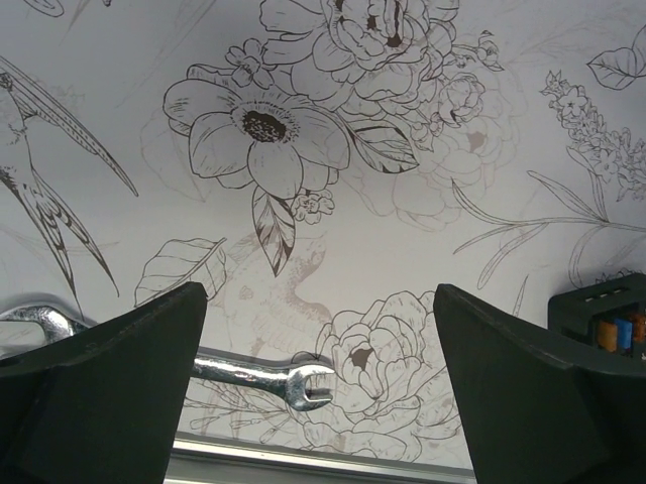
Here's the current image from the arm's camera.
Only counting the approach direction, the orange fuse at 607,330 is forward of the fingertip plane by 0.042 m.
Horizontally, the orange fuse at 607,330 is offset from the gripper to the right.
Centering the tool tip on the black fuse box at 575,312 calls for a sideways translation of 0.176 m right.
In the gripper's forward direction, the gap from the tips to the black fuse box at 575,312 measures 0.051 m.
